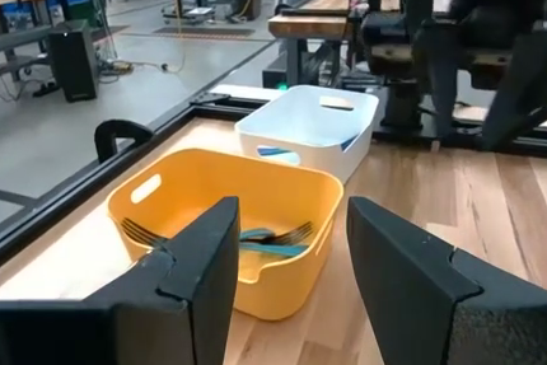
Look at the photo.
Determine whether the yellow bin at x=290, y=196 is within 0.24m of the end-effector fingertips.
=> no
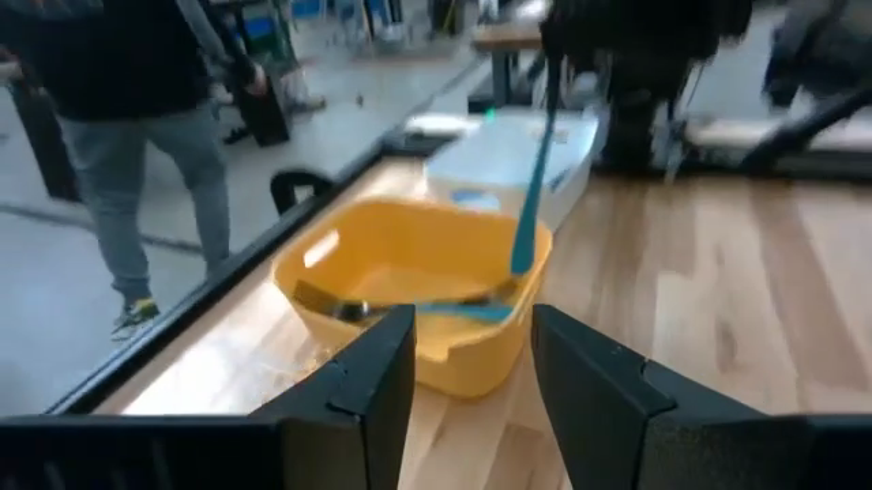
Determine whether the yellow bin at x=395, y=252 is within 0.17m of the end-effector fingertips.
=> no
